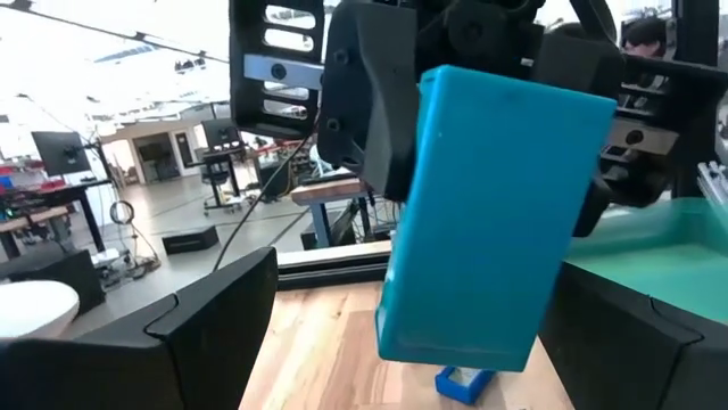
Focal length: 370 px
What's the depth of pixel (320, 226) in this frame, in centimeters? approx. 174.9 cm
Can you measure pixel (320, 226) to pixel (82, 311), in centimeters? approx. 250.4 cm
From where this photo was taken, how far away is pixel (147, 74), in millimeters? approx. 4309 mm
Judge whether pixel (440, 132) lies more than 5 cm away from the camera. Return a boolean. true
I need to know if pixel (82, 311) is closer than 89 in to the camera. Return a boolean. false
